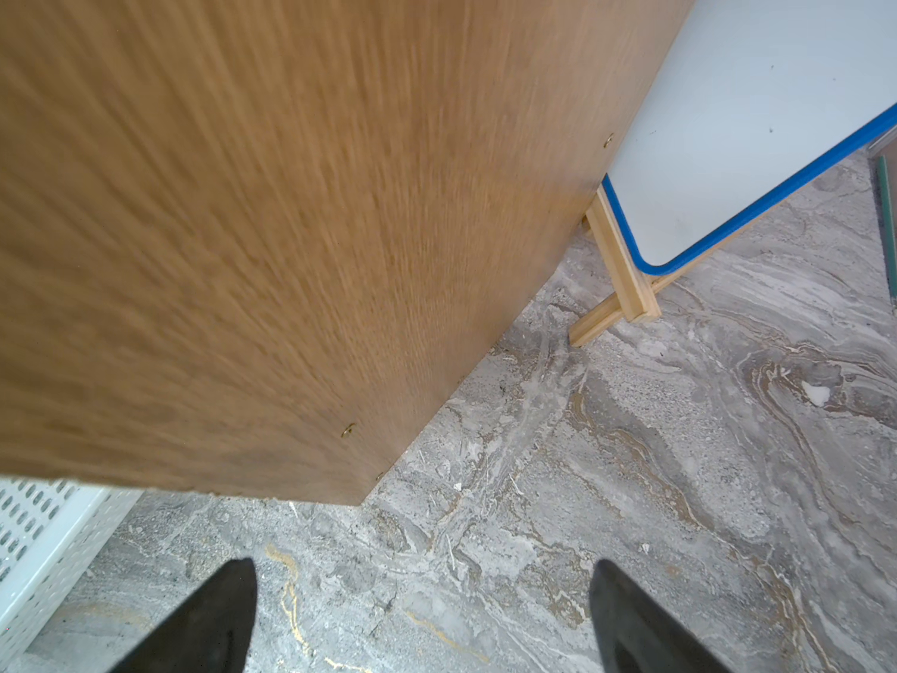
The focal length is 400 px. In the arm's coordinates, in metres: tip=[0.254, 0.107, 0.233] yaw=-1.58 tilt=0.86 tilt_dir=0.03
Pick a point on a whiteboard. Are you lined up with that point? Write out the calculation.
Whiteboard: pixel (780, 75)
Where the gripper would land if lowered straight down: (439, 549)
Offset right in the image ≈ 0.180 m
Offset up in the image ≈ 0.214 m
Image right, in the arm's axes = (cos(yaw), sin(yaw)) = (cos(-1.58), sin(-1.58)) = (-0.009, -1.000)
Image up, in the arm's axes = (-sin(yaw), cos(yaw)) = (1.000, -0.009)
Move = offset right × image right + offset up × image up = 0.180 × (-0.009, -1.000) + 0.214 × (1.000, -0.009) = (0.212, -0.182) m
Target = tip + move = (0.254, 0.107) + (0.212, -0.182) = (0.466, -0.075) m
Length of the move = √(0.212² + (-0.182)²) = 0.279 m
Lined up (within 0.02 m)? 0.279 ≥ 0.02, so no
